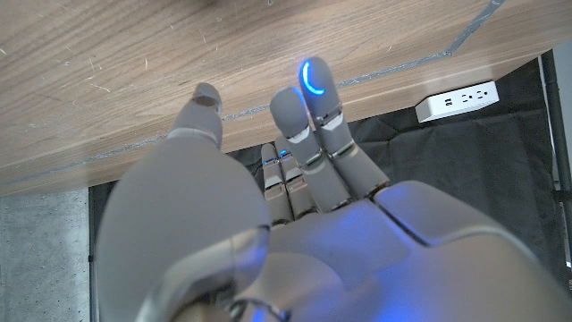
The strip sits 46.2 cm from the camera.
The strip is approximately 5.1 cm in width.
